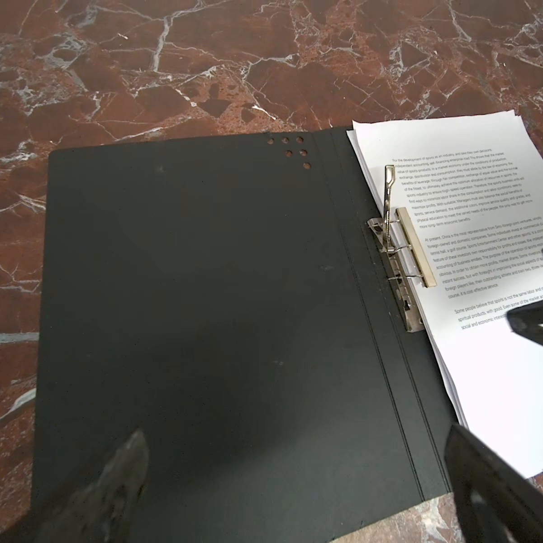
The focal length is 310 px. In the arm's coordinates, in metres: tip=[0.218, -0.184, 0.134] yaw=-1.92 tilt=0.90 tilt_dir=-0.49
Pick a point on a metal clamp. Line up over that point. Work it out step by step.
Metal clamp: pixel (403, 254)
Where the gripper would land: (261, 431)
Offset right in the picture ≈ 0.120 m
Offset up in the picture ≈ 0.130 m
Picture right, in the arm's axes = (cos(yaw), sin(yaw)) = (cos(-1.92), sin(-1.92)) = (-0.342, -0.940)
Picture up, in the arm's axes = (-sin(yaw), cos(yaw)) = (0.940, -0.342)
Move = offset right × picture right + offset up × picture up = 0.120 × (-0.342, -0.940) + 0.130 × (0.940, -0.342) = (0.081, -0.157) m
New position = tip + move = (0.218, -0.184) + (0.081, -0.157) = (0.299, -0.341) m
Length of the move = √(0.081² + (-0.157)²) = 0.177 m
Lined up to begin with (within 0.02 m)? 0.177 ≥ 0.02, so no
